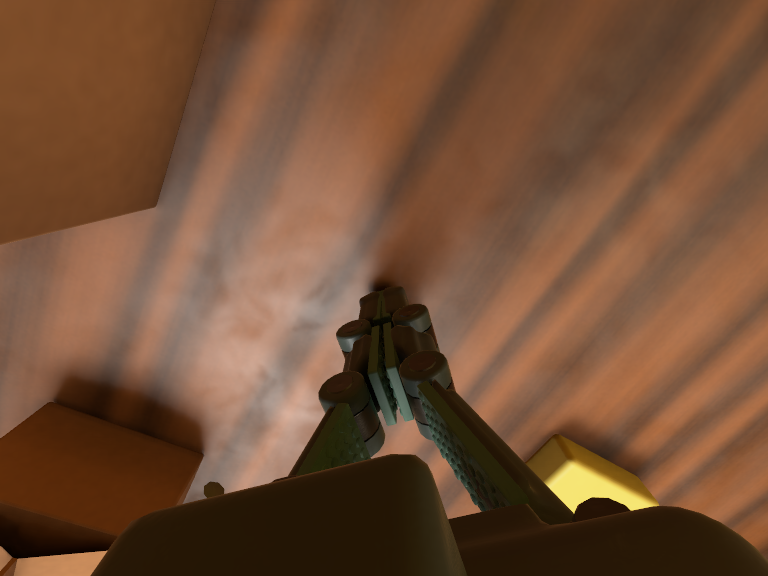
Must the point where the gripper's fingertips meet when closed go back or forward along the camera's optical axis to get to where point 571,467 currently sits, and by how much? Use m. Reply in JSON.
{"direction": "forward", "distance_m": 0.037}

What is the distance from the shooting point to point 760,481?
251 mm

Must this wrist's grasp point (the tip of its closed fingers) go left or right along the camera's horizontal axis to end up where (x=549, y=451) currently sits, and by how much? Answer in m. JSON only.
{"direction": "right", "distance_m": 0.105}

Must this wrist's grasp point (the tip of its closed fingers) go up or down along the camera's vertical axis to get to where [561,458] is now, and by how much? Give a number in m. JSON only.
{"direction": "down", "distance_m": 0.087}

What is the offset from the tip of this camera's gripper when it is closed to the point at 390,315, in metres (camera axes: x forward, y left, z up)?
(-0.017, -0.001, 0.006)

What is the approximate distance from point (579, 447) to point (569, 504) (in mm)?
35

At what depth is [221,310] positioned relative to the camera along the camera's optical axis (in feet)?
0.631

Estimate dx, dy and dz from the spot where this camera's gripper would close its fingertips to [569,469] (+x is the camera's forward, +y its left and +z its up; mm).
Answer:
(37, -110, -92)

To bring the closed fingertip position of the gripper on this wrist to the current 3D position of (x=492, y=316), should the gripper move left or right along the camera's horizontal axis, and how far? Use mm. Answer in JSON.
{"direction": "right", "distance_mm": 60}

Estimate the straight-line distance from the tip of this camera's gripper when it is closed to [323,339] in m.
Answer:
0.049

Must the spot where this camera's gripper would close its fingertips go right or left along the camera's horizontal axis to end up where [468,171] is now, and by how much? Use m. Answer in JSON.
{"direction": "right", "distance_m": 0.039}

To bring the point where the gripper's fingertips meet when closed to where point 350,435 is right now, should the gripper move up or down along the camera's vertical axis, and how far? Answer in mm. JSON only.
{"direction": "down", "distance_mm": 26}

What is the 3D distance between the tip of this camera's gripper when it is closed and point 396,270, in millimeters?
32

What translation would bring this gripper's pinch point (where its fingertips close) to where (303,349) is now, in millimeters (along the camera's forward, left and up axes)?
(31, 50, -18)

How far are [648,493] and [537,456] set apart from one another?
2.98 inches

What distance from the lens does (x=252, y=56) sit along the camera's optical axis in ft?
0.489

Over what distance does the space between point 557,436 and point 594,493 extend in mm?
38

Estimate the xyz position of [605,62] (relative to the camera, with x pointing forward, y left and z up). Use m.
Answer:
(0.153, -0.098, 0.100)

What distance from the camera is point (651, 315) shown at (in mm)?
199

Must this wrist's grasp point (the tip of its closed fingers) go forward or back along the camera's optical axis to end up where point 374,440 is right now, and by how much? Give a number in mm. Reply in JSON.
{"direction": "back", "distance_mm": 58}
